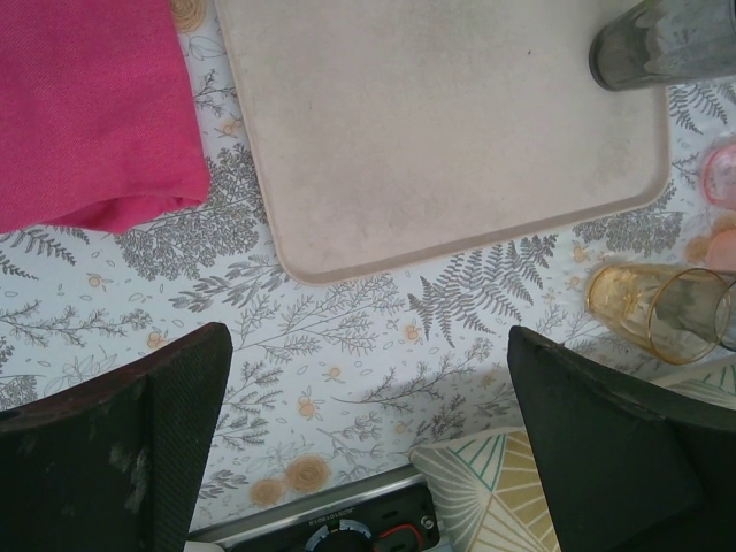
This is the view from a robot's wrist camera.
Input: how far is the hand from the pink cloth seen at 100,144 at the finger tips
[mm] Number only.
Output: 250
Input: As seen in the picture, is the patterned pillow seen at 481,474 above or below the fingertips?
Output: below
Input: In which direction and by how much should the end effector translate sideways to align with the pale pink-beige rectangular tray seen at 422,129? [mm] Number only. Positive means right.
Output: +45
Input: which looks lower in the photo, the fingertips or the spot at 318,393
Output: the spot at 318,393
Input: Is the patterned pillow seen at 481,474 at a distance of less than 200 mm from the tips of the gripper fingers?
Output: no
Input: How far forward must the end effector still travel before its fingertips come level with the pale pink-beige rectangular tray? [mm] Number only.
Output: 260
